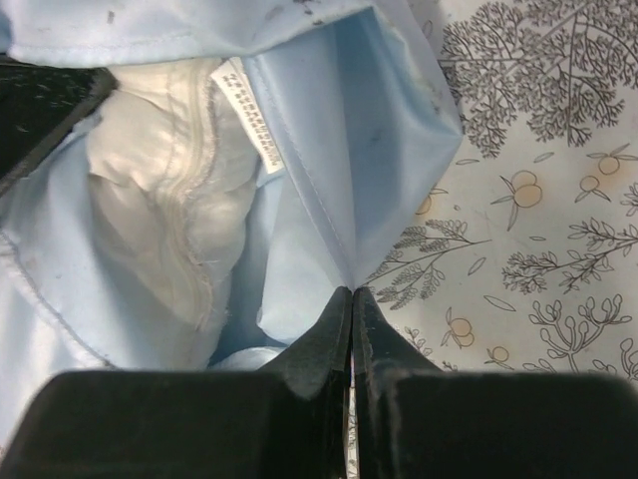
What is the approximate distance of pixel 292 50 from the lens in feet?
0.47

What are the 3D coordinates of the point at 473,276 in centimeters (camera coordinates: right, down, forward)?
(6.8, 1.7, 18.6)

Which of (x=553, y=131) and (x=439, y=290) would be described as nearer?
(x=553, y=131)

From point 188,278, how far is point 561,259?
0.16 m

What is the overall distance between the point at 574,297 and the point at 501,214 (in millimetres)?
44

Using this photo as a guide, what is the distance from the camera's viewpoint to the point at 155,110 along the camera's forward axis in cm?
18.9

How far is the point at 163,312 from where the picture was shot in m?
0.20

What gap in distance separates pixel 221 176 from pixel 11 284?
0.10m

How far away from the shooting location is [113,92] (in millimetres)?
193

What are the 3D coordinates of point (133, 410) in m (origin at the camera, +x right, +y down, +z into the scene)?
(-0.014, 0.013, 0.034)

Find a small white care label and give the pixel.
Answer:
(248, 115)

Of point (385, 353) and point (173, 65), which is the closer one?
point (385, 353)

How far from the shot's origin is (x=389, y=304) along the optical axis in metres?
0.21

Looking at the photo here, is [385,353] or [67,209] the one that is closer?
[385,353]

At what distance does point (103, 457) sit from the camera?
0.03 metres

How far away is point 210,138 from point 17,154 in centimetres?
7.2

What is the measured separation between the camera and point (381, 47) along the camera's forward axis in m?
0.17

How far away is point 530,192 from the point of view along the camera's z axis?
16.7 centimetres

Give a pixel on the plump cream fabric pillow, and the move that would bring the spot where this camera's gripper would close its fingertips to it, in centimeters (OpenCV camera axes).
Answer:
[164,200], offset (-7.9, -3.7, 4.7)
